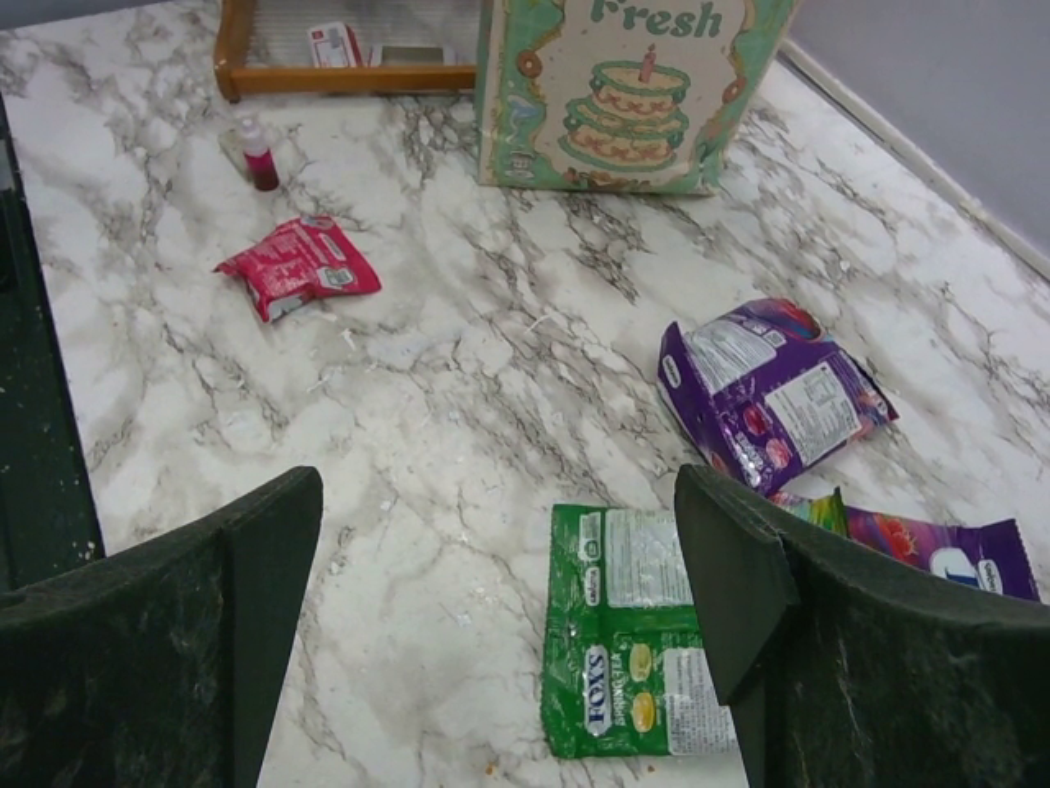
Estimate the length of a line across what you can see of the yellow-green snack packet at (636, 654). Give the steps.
Actual span ≈ 12.4 cm
Endpoints: (633, 510), (639, 753)
Span in pixels = √((639 − 633)² + (753 − 510)²) = 243 px
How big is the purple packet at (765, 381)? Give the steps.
Actual span ≈ 11.3 cm
Endpoints: (726, 316), (815, 463)
Span in pixels = √((815 − 726)² + (463 − 316)²) = 172 px
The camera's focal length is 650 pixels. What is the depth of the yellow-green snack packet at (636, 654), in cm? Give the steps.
Distance = focal length × actual span / span in pixels = 650 × 12.4 / 243 = 33.2 cm
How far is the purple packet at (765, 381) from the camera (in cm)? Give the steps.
Distance = focal length × actual span / span in pixels = 650 × 11.3 / 172 = 42.7 cm
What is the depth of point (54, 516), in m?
0.371
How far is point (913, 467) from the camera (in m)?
0.427
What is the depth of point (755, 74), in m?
0.438
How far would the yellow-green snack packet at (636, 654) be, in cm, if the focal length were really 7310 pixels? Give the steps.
Distance = focal length × actual span / span in pixels = 7310 × 12.4 / 243 = 373.0 cm
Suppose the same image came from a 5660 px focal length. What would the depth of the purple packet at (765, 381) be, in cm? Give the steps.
Distance = focal length × actual span / span in pixels = 5660 × 11.3 / 172 = 371.8 cm
